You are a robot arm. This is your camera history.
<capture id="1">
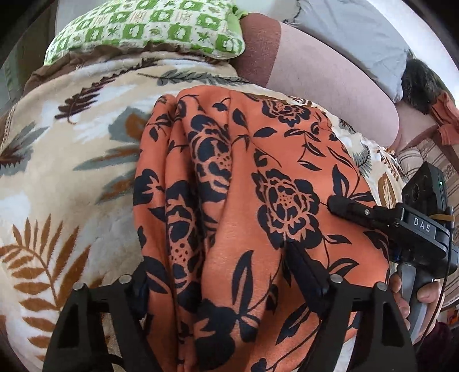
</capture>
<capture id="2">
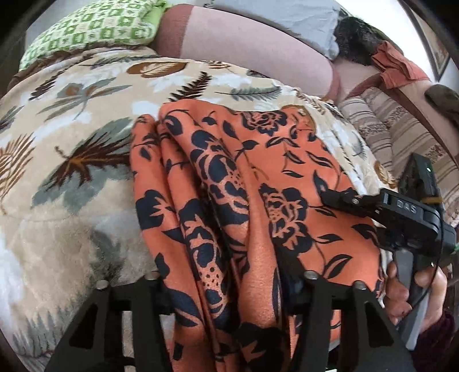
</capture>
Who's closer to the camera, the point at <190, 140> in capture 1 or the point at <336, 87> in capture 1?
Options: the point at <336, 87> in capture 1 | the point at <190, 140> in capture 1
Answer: the point at <190, 140> in capture 1
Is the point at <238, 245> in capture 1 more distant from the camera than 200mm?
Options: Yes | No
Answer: No
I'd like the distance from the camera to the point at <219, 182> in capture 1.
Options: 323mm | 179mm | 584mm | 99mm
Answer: 99mm
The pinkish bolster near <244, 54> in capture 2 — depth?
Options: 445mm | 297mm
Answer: 445mm
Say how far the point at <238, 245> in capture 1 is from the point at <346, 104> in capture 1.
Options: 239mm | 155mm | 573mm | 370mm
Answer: 573mm
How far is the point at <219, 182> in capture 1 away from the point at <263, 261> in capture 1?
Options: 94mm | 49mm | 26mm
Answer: 49mm
